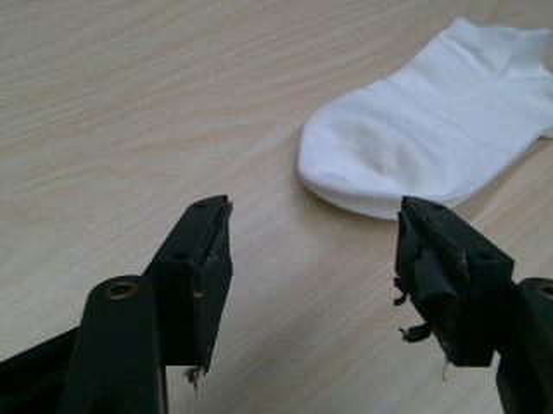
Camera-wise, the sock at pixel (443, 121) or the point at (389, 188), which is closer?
point at (389, 188)
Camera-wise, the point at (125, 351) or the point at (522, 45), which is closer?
point at (125, 351)
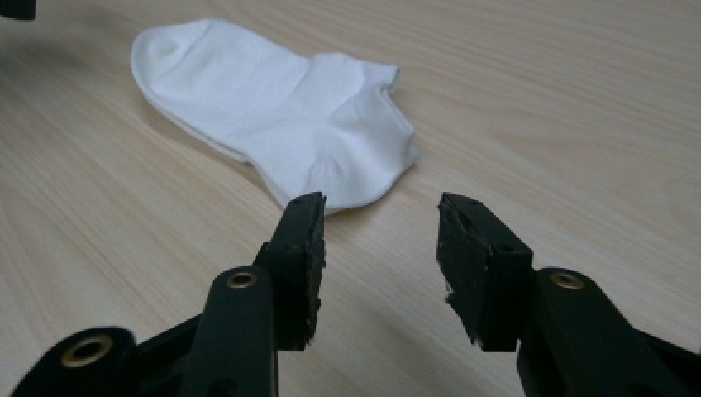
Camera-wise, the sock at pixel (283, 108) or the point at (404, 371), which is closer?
point at (404, 371)
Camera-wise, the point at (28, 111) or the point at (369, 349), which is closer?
point at (369, 349)
